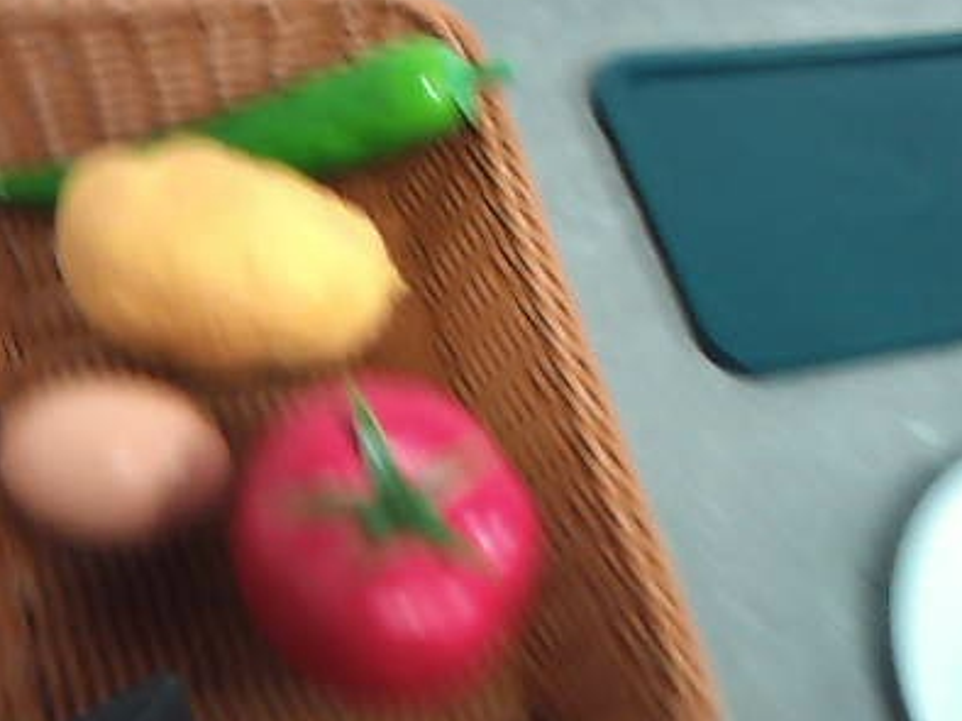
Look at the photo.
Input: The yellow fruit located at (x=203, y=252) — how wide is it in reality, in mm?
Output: About 63 mm.
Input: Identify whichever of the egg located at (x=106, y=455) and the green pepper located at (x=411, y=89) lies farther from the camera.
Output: The green pepper.
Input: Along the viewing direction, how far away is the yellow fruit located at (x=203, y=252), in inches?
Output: About 12.2 in.
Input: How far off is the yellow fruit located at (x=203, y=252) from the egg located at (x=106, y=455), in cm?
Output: About 6.2 cm.
